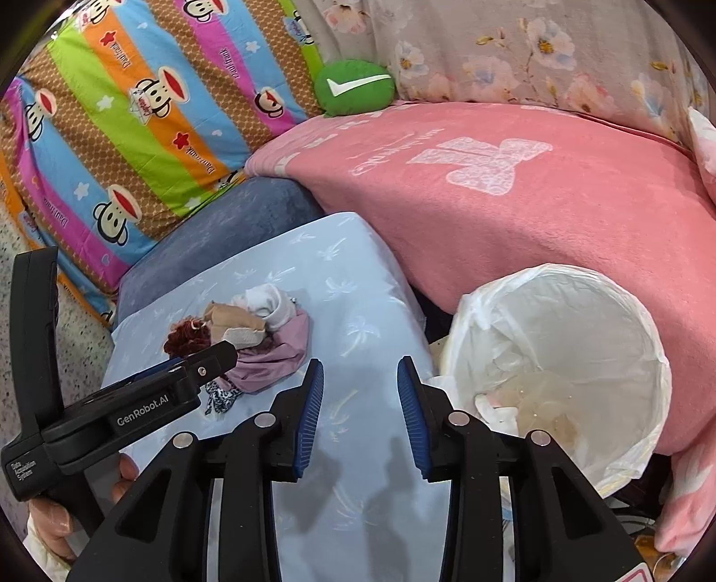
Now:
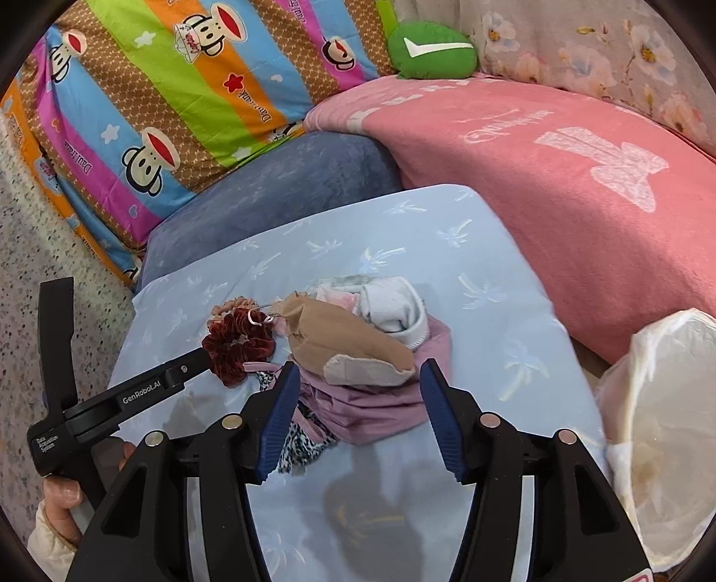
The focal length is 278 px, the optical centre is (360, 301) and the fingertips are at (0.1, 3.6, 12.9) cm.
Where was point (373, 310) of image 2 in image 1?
[250, 303]
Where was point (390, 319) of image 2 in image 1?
[260, 308]
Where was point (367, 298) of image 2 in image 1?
[247, 297]
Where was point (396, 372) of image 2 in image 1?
[255, 333]
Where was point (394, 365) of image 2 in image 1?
[252, 329]
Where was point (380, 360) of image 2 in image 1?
[246, 327]
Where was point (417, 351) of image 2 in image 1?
[281, 328]
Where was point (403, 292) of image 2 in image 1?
[268, 291]
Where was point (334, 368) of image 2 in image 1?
[227, 337]
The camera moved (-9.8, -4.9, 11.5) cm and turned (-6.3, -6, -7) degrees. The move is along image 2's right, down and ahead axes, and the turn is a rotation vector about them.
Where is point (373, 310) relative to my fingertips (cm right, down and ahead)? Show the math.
In image 1: (250, 303)
Lens distortion: too large to triangulate
Estimated depth ≈ 18.5 cm
Right of the camera = (x - centre x) * depth / focal length = (373 - 360) * 18.5 / 278 = 0.9 cm
Down from the camera = (y - centre y) * depth / focal length = (310 - 301) * 18.5 / 278 = 0.6 cm
Offset = (right, down, depth) - fingertips = (0.9, 0.6, 18.5) - (0.1, 3.6, 12.9) = (0.8, -3.0, 5.6) cm
Between the fingers? no
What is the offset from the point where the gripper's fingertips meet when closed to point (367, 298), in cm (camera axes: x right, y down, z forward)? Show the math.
In image 1: (247, 297)
Lens distortion: too large to triangulate
Estimated depth ≈ 18.9 cm
Right of the camera = (x - centre x) * depth / focal length = (367 - 360) * 18.9 / 278 = 0.5 cm
Down from the camera = (y - centre y) * depth / focal length = (298 - 301) * 18.9 / 278 = -0.2 cm
Offset = (right, down, depth) - fingertips = (0.5, -0.2, 18.9) - (0.1, 3.6, 12.9) = (0.4, -3.8, 6.0) cm
Between the fingers? no
